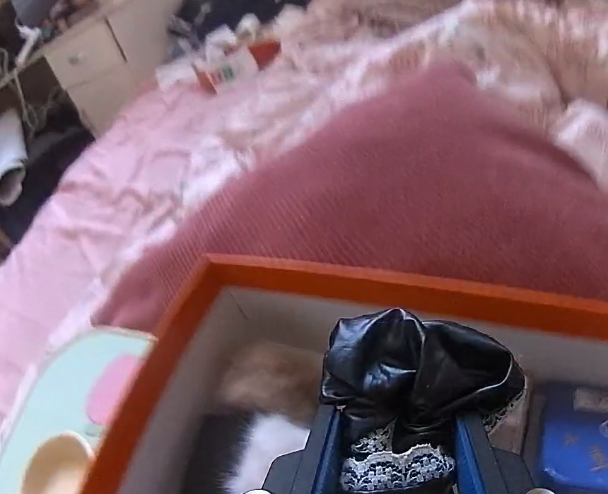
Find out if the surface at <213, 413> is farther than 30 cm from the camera no
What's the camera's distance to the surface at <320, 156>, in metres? 0.257 m
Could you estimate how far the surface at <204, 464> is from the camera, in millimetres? 166 mm
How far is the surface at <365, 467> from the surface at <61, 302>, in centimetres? 68.8 cm
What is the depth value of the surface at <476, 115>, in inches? 10.1 in
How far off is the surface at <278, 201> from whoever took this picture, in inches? 9.8 in
